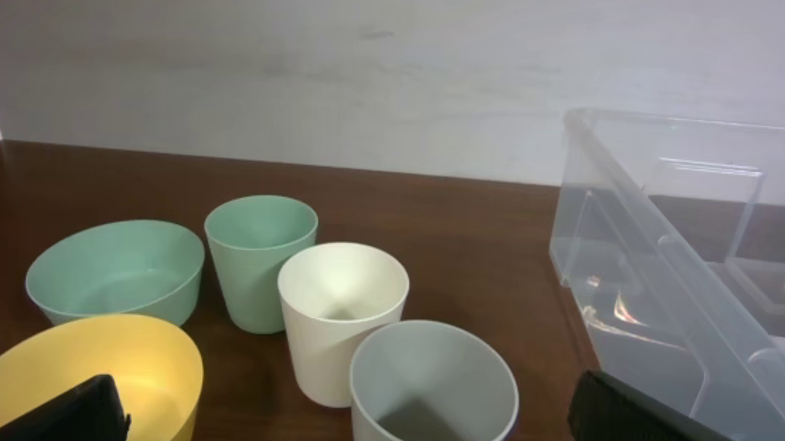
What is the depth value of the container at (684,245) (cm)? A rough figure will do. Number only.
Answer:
22
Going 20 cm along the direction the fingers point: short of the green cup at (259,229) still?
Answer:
yes
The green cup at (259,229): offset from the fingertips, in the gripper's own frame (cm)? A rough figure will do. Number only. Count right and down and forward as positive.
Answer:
-7, 9, 26
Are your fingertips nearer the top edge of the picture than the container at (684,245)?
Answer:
no
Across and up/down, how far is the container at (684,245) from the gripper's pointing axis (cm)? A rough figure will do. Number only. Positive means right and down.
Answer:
15, 3
